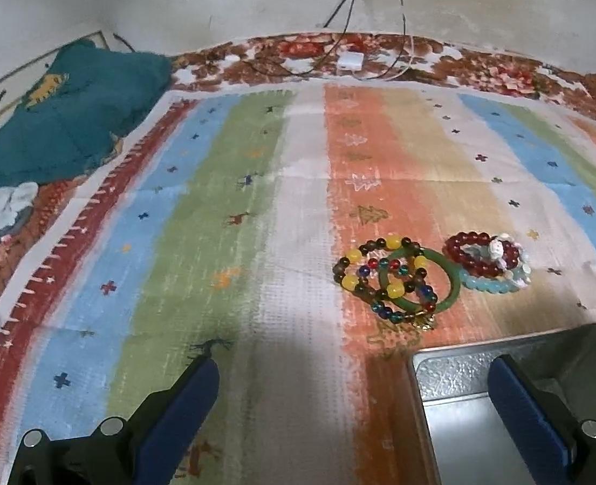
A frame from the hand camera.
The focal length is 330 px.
Which sits closer to the camera, pixel (x=231, y=421) or pixel (x=511, y=53), in this frame? Answer in a sentence. Looking at pixel (x=231, y=421) and pixel (x=511, y=53), what sits nearer the lens is pixel (x=231, y=421).
is pixel (x=495, y=248) nearer to camera compared to pixel (x=360, y=362) No
I'm wondering how far pixel (x=260, y=315) is from pixel (x=392, y=327). Use cm. No need to be exact. Answer in a sentence. As the crow flies, pixel (x=392, y=327) to pixel (x=260, y=315) is 11 cm.
Tell me the distance from the viewpoint to pixel (x=454, y=140). Use cm. No need to be exact. Answer in a sentence. The z-distance from the camera to pixel (x=454, y=140) is 49 cm.
